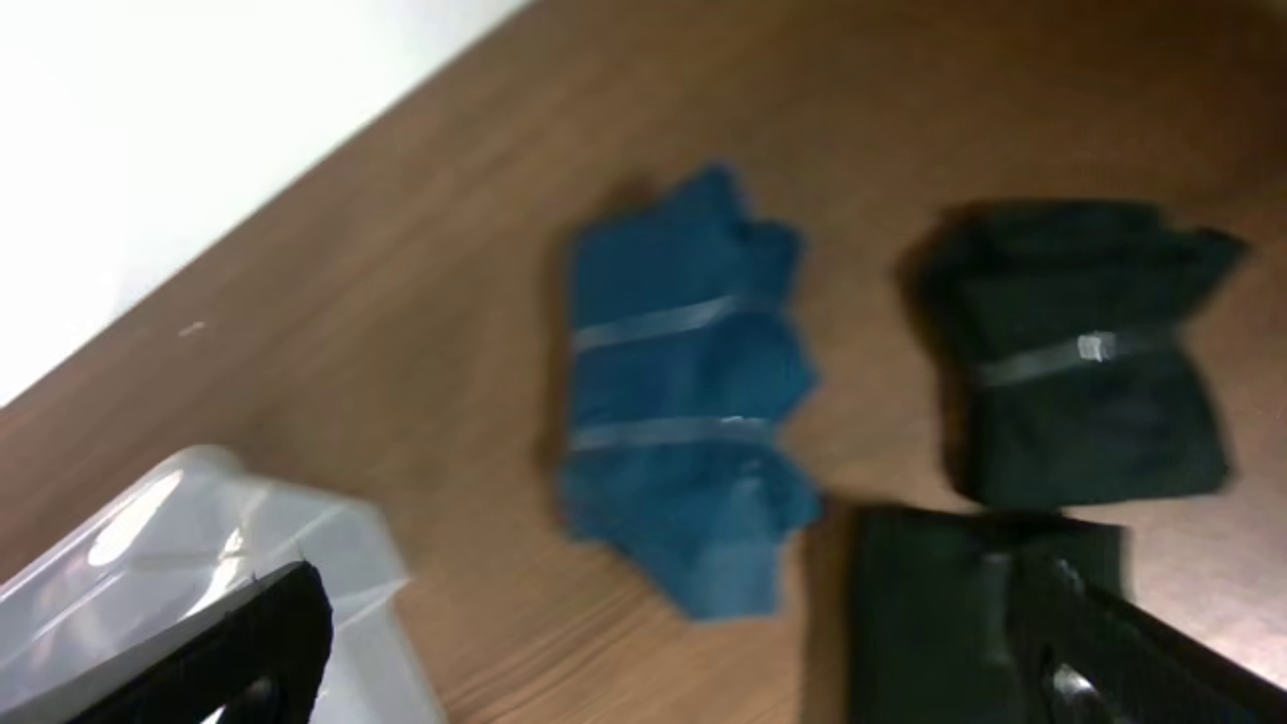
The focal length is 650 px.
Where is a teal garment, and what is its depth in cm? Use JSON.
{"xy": [686, 491], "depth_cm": 33.9}
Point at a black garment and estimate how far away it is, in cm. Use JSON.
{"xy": [1056, 272], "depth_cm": 35.2}
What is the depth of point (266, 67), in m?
0.427
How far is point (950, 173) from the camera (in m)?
0.403
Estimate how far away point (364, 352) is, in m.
0.465
